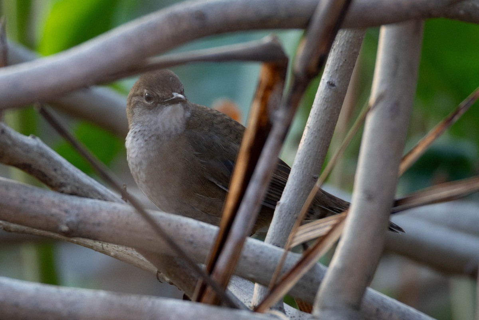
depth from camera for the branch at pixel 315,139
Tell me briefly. I'd say 35.2 centimetres.
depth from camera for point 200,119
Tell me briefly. I'd say 48.0 centimetres.
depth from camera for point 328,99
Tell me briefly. I'd say 35.1 centimetres.
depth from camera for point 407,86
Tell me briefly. I'd say 26.9 centimetres.
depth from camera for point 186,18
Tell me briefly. I'd say 25.6 centimetres.
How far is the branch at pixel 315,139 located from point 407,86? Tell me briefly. Around 8.8 centimetres, point to point.
